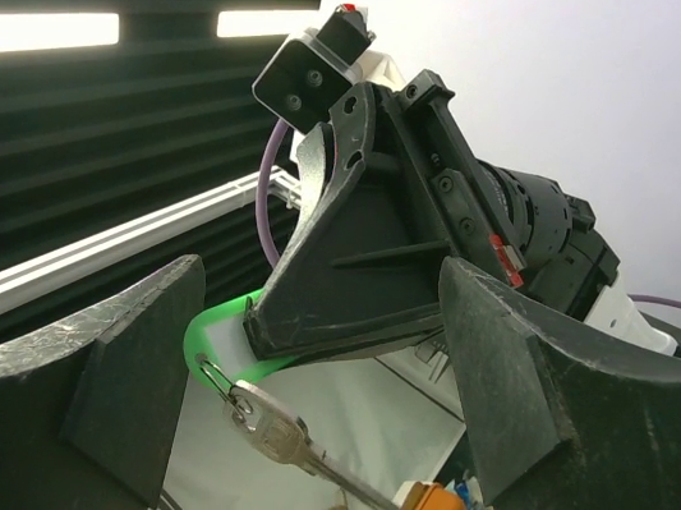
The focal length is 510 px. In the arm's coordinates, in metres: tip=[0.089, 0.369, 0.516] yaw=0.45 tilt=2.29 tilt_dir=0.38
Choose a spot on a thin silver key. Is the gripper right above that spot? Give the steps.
Thin silver key: at (276, 432)
Where the gripper would land: (322, 264)
Error right in the image ≈ -0.044 m
Error up in the image ≈ -0.006 m
Image right, in the arm's axes = (cos(yaw), sin(yaw)) = (cos(0.45), sin(0.45)) = (0.900, 0.435)
Image up, in the arm's axes = (-sin(yaw), cos(yaw)) = (-0.435, 0.900)
Move = error right · image right + error up · image up = -0.044 · (0.900, 0.435) + (-0.006) · (-0.435, 0.900) = (-0.037, -0.025) m
New position = tip + move = (0.089, 0.369) + (-0.037, -0.025) = (0.052, 0.344) m
Distance to move = √((-0.037)² + (-0.025)²) = 0.045 m
Lined up (within 0.02 m)? 0.045 ≥ 0.02, so no
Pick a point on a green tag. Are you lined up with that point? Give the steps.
Green tag: at (214, 336)
Where the gripper would land: (322, 264)
Error right in the image ≈ -0.037 m
Error up in the image ≈ -0.006 m
Image right, in the arm's axes = (cos(yaw), sin(yaw)) = (cos(0.45), sin(0.45)) = (0.900, 0.435)
Image up, in the arm's axes = (-sin(yaw), cos(yaw)) = (-0.435, 0.900)
Move = error right · image right + error up · image up = -0.037 · (0.900, 0.435) + (-0.006) · (-0.435, 0.900) = (-0.031, -0.021) m
New position = tip + move = (0.089, 0.369) + (-0.031, -0.021) = (0.058, 0.348) m
Distance to move = √((-0.031)² + (-0.021)²) = 0.037 m
Lined up (within 0.02 m)? 0.037 ≥ 0.02, so no
